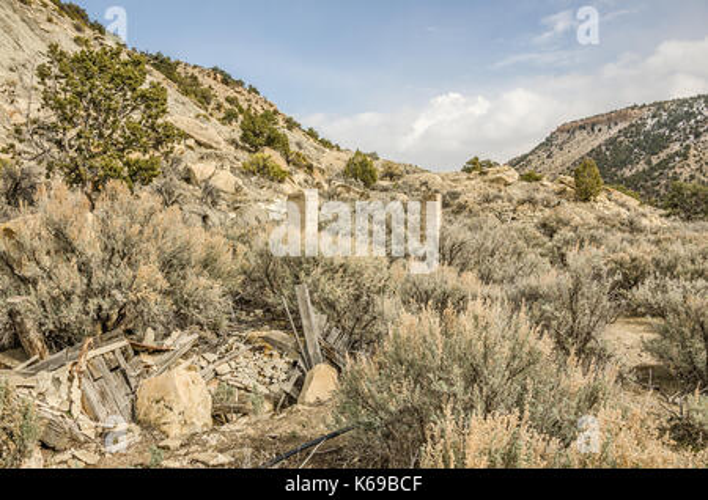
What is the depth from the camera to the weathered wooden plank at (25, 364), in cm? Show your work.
Edge pixels: (13, 370), (39, 356)
Physical size across the view ~ 29.8 cm
Size in the image = sqrt((39 - 13)**2 + (370 - 356)**2) = 30 px
Focal length ~ 390 px
Depth = focal length * physical size / size in the image = 390 * 29.8 / 30 = 387.4 cm
